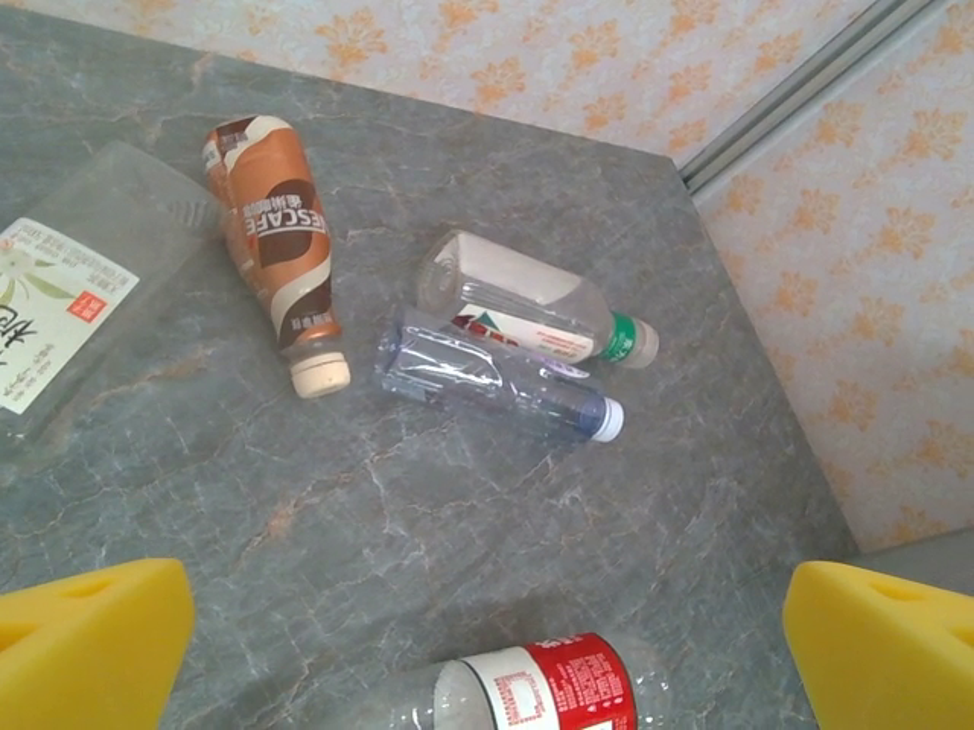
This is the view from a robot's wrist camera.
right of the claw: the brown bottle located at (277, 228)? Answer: Nope
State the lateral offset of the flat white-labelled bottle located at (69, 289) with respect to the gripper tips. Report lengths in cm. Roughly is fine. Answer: Should be 19cm left.
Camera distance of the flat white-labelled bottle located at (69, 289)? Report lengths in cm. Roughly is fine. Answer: It's about 26cm away.
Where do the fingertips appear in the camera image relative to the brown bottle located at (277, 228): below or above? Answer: In the camera image, the fingertips are below the brown bottle located at (277, 228).
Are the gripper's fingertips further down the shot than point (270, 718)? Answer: Nope.
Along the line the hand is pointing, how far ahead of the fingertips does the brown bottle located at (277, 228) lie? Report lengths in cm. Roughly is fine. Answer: Close to 26cm.
